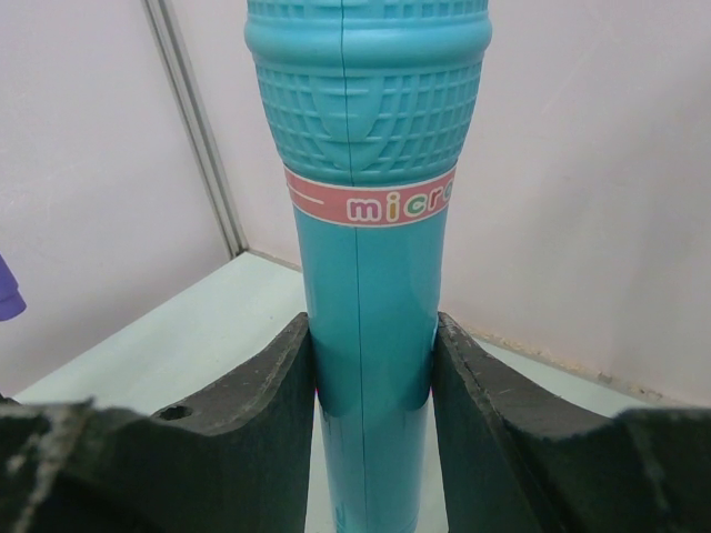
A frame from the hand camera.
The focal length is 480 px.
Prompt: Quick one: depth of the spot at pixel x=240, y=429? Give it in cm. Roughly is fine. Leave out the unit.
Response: 6

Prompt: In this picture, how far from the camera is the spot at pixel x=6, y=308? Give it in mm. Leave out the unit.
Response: 398

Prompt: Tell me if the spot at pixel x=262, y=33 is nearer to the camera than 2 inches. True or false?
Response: false

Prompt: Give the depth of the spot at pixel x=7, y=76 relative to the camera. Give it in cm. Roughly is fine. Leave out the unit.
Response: 61

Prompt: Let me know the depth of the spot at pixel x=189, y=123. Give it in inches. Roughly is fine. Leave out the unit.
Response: 31

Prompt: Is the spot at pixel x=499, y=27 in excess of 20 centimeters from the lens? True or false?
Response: true

